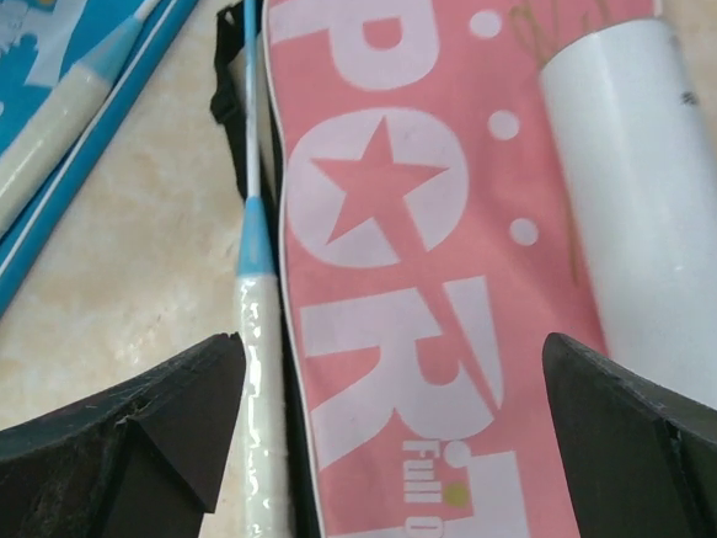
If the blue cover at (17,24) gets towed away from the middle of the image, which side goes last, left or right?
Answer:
Right.
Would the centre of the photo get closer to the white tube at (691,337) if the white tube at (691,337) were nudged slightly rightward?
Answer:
No.
